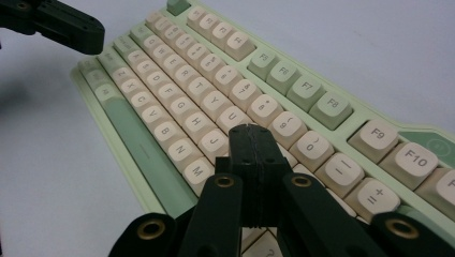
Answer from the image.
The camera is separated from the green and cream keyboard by 169 mm.
